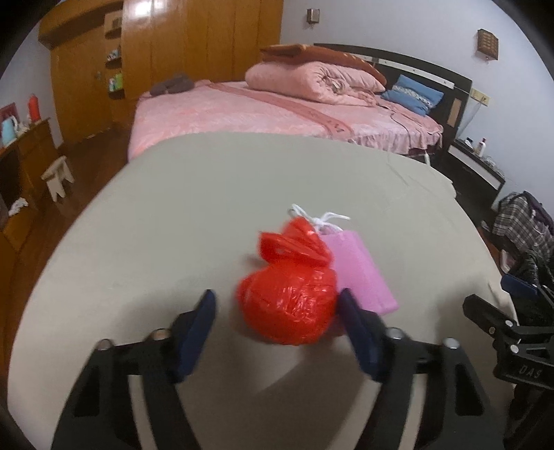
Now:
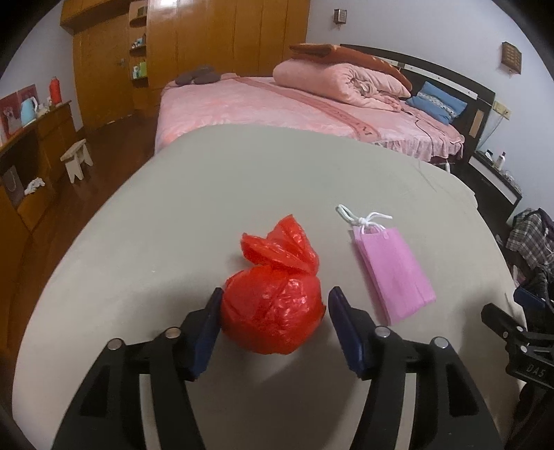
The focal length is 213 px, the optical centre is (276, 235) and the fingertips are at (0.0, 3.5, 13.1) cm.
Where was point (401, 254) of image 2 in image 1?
[359, 257]
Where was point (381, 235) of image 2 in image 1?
[337, 237]
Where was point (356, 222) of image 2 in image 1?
[311, 222]
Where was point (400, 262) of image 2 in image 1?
[358, 266]
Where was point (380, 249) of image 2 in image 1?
[338, 251]
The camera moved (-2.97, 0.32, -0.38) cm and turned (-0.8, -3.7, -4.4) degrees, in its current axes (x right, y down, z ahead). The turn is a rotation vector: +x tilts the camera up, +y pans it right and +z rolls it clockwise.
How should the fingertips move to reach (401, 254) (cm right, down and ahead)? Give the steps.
Match in image 1: (359, 257)
Lens distortion: too large to triangulate
Depth ~ 14.3 cm
Right of the camera ~ 9.6 cm
Down from the camera ~ 1.5 cm
Offset = (right, down, depth) - fingertips = (9.6, 1.5, 14.3) - (0.0, 3.5, 13.1) = (9.6, -2.0, 1.2) cm
Would the fingertips close on that exact spot? no
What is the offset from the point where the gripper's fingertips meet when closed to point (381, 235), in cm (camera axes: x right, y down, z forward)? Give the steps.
Match in image 1: (337, 237)
Lens distortion: too large to triangulate
Depth ~ 15.7 cm
Right of the camera ~ 8.4 cm
Down from the camera ~ 0.0 cm
Offset = (right, down, depth) - fingertips = (8.4, 0.0, 15.7) - (0.0, 3.5, 13.1) = (8.4, -3.5, 2.6) cm
Would the fingertips close on that exact spot? no
